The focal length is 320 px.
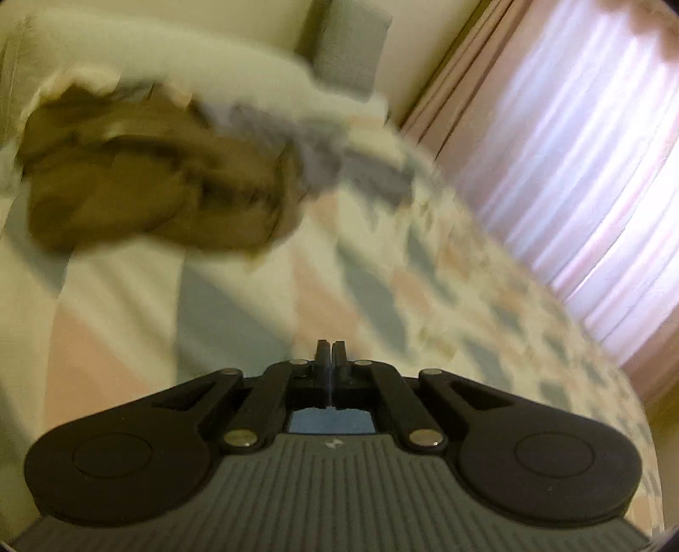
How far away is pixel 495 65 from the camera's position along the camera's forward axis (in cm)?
146.8

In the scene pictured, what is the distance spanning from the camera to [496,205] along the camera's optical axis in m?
1.752

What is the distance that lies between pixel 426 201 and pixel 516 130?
53.12 inches

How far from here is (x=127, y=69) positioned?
0.428 m

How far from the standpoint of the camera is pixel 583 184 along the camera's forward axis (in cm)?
138.0

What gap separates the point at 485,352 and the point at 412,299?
19.5cm

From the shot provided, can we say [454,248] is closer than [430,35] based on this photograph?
Yes

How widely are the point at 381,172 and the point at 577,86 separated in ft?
5.463

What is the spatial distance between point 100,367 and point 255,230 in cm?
20.9

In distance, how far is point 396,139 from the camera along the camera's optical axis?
2.644ft

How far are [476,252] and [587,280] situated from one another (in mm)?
1222

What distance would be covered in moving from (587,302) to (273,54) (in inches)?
82.96

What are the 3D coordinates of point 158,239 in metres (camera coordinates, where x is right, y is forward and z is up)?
(-0.172, 0.274, 0.030)

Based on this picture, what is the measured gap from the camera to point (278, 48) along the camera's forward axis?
89.5 cm

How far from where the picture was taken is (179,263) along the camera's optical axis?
0.276 metres

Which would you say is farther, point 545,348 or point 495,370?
point 545,348

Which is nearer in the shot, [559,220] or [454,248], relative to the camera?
[454,248]

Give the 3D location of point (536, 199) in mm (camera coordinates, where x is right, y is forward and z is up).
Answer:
(1210, 1592, 420)

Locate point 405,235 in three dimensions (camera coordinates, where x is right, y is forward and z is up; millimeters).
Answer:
(159, 708, 78)

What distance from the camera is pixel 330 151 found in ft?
1.832

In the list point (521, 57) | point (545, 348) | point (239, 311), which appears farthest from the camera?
point (521, 57)

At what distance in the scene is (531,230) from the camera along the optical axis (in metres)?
1.658

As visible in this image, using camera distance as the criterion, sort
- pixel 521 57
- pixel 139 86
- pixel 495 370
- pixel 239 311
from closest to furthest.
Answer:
pixel 239 311 → pixel 139 86 → pixel 495 370 → pixel 521 57
